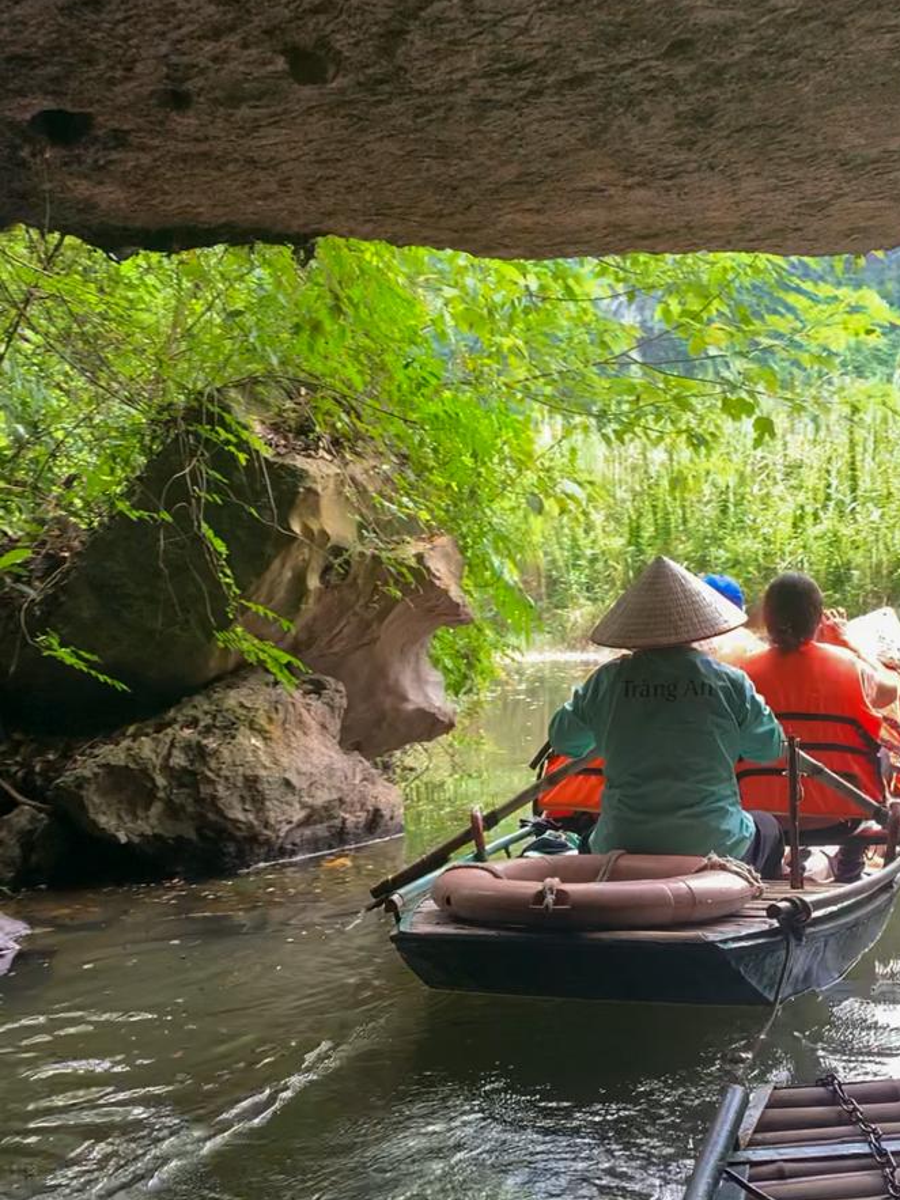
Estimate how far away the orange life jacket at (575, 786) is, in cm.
598.4
